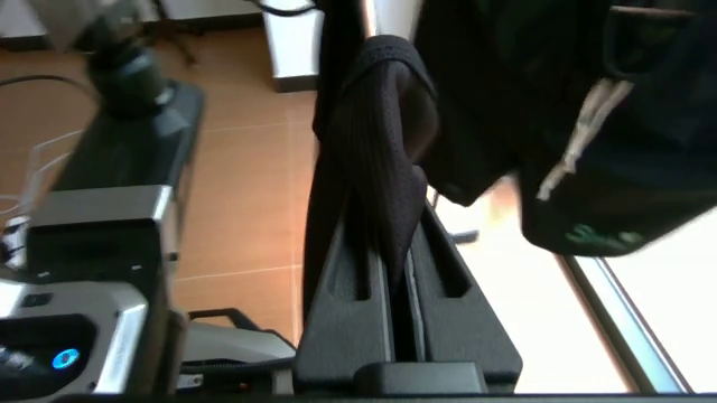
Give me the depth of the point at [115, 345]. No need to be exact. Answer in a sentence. The camera sees the point at [115, 345] at a depth of 0.32m.
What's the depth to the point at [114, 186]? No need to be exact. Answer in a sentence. The camera sees the point at [114, 186] at a depth of 0.42m.
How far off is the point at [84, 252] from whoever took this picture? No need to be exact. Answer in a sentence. The point at [84, 252] appears at a camera distance of 0.39m.
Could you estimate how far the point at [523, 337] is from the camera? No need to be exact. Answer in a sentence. Along the camera's viewing axis, the point at [523, 337] is 1.05m out.
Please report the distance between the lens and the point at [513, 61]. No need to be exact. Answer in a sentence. Looking through the camera, the point at [513, 61] is about 0.41m away.
